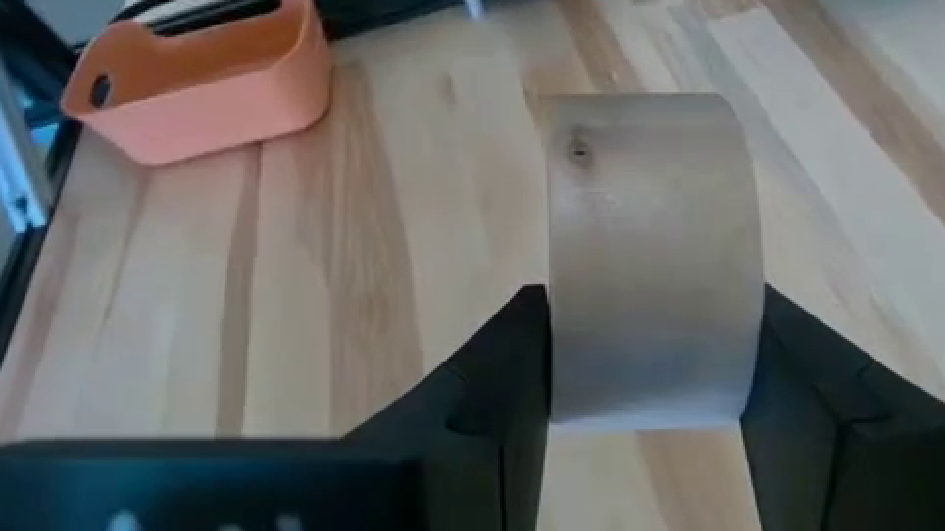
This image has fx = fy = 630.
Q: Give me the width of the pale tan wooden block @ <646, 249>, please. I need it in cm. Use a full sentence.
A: Edge to edge, the pale tan wooden block @ <646, 249> spans 3.1 centimetres.
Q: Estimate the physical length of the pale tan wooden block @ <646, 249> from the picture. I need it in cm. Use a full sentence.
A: Judging from the image, the pale tan wooden block @ <646, 249> is about 5.5 centimetres long.
